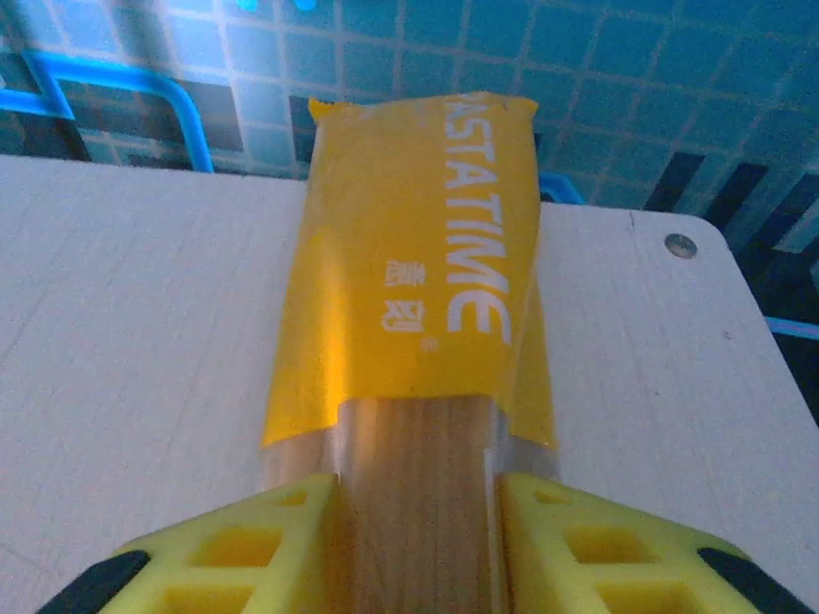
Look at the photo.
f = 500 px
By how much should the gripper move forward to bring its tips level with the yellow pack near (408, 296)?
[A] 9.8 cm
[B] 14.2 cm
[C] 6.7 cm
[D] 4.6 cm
D

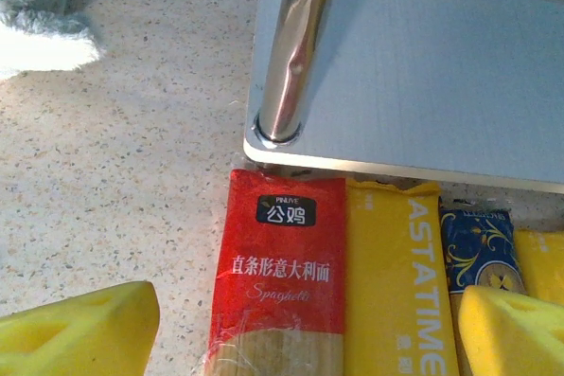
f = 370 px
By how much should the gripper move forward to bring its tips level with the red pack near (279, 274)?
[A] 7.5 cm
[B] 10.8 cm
B

